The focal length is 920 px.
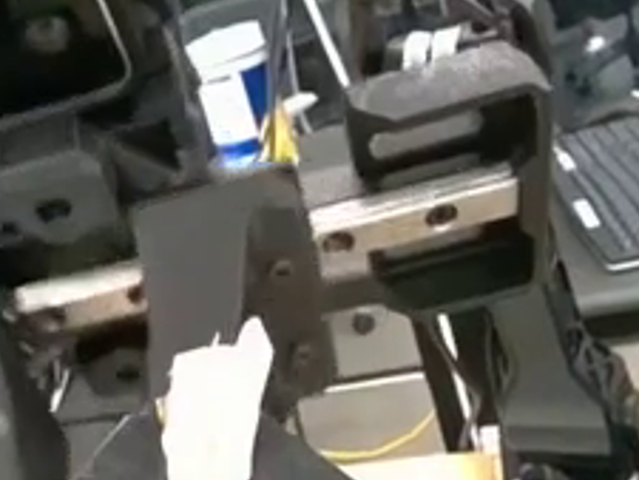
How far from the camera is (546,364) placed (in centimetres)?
61.5

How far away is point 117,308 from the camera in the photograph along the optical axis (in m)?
0.18

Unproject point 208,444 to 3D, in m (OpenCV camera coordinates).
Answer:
(-0.012, 0.021, 0.095)

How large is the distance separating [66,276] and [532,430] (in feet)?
1.64

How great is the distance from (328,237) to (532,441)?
48.0 centimetres

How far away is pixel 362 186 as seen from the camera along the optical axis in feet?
0.66

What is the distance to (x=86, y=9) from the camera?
0.16m

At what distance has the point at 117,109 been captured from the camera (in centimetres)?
18.6

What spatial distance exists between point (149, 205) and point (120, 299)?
0.97 inches

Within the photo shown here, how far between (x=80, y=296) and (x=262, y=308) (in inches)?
1.47

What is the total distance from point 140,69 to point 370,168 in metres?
0.05

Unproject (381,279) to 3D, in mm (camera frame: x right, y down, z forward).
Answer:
(12, 9, 210)

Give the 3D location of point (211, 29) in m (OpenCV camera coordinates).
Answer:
(-0.160, -0.304, 1.352)

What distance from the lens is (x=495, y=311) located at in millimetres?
607

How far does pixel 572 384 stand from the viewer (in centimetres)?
61.7

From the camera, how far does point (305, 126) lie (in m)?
1.33

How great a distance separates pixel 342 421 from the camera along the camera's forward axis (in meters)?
2.81
